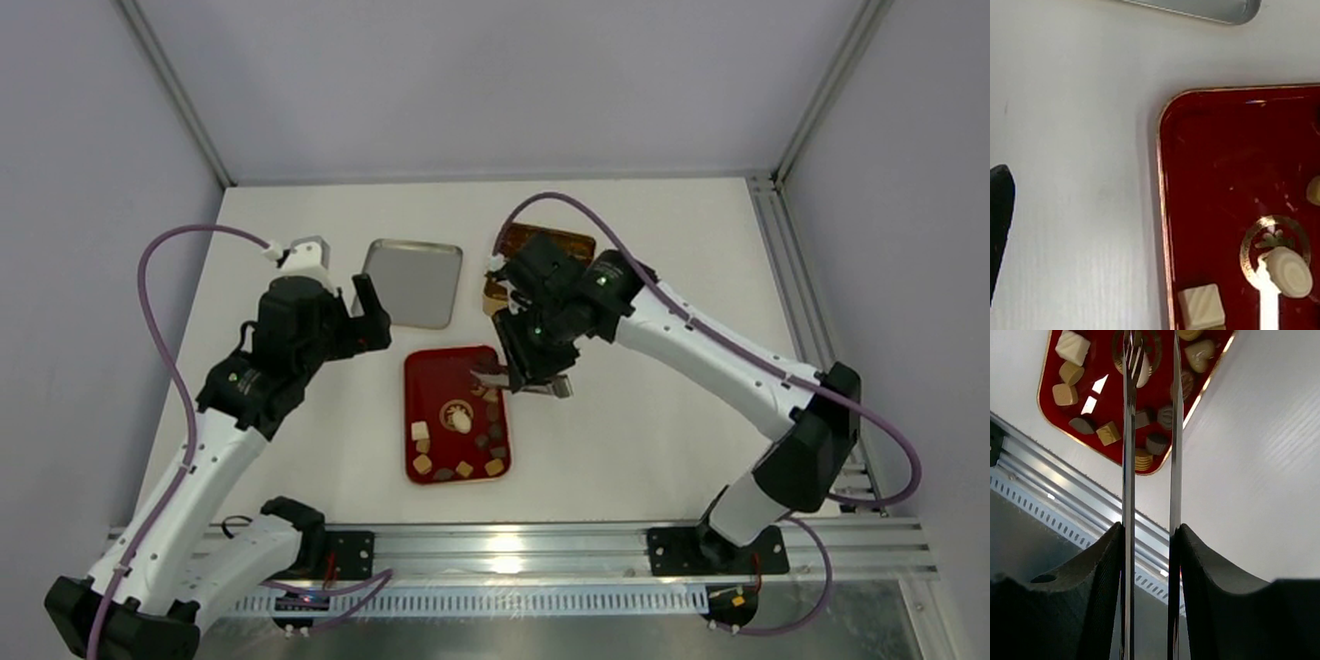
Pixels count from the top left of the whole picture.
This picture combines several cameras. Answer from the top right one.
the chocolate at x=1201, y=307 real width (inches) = 1.1
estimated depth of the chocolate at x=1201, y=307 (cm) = 33.8
